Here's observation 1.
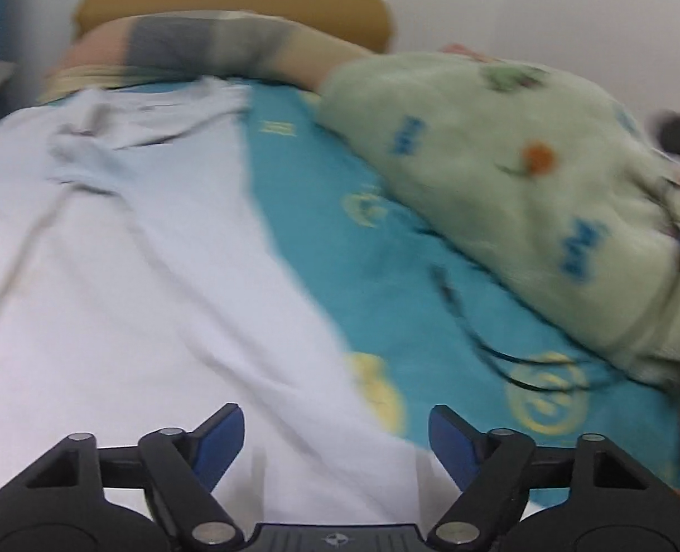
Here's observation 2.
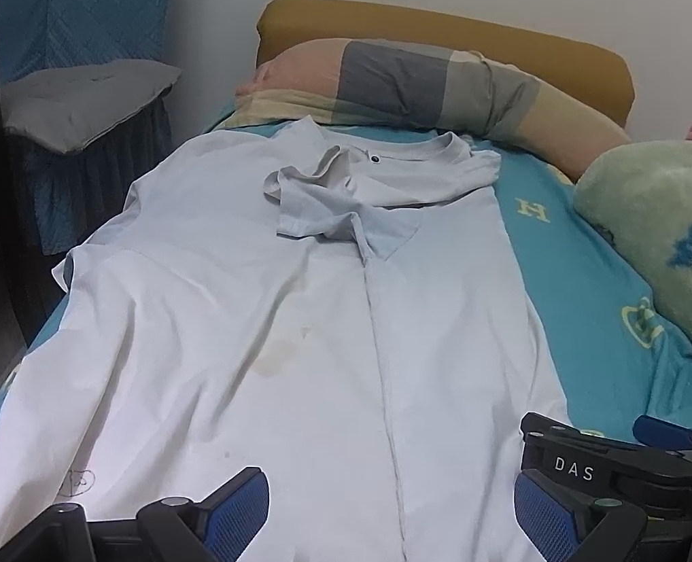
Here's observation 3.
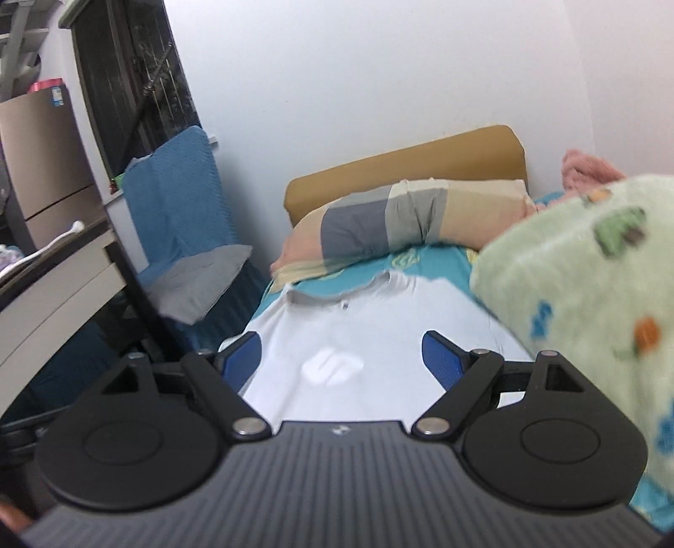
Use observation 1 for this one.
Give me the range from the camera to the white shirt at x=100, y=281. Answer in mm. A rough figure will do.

Roughly 270 mm

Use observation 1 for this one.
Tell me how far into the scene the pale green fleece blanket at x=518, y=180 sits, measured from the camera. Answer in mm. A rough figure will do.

Roughly 379 mm

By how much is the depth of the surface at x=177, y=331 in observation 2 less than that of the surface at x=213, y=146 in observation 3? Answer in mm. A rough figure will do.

865 mm

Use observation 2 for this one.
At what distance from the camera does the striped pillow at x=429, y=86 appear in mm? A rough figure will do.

Roughly 742 mm

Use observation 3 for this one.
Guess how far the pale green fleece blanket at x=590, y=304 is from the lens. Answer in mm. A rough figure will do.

Roughly 271 mm

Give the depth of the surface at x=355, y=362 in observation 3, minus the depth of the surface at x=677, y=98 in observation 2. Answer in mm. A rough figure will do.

-590 mm

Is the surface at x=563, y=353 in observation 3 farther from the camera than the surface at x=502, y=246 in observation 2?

Nope

